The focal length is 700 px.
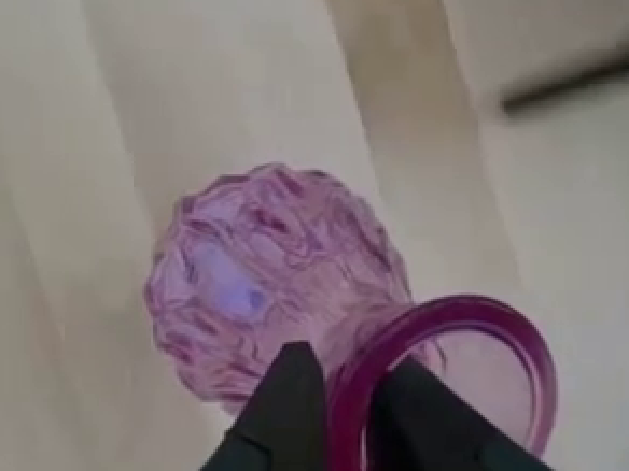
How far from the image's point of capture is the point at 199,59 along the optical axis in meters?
0.27

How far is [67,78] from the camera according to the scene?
26.1cm

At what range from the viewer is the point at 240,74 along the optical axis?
0.908 ft

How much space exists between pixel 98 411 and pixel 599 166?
0.23m

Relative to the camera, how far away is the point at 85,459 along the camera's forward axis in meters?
0.26

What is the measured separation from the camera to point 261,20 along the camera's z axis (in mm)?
279

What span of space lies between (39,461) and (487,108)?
0.754ft

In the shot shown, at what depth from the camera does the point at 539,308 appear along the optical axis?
1.004ft

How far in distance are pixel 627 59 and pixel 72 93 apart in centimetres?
23.5

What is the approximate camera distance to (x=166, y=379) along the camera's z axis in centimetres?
26.9

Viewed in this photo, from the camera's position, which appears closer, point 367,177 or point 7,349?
point 7,349

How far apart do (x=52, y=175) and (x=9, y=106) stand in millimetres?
30

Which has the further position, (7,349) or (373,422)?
(7,349)

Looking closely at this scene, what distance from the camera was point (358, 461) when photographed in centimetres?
9.5

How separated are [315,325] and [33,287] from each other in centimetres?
17.3

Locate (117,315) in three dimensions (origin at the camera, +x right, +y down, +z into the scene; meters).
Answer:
(-0.077, 0.031, 0.265)

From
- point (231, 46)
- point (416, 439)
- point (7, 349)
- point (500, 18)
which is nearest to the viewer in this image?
point (416, 439)

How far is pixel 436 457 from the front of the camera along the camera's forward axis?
70mm

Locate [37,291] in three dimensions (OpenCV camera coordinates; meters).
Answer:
(-0.105, 0.021, 0.258)

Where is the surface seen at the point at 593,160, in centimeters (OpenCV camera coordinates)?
(12.0, -3.2, 31.2)

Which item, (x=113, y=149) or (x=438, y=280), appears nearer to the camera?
(x=113, y=149)

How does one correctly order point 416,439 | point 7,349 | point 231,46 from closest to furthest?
point 416,439, point 7,349, point 231,46

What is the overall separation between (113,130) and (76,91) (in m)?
0.02
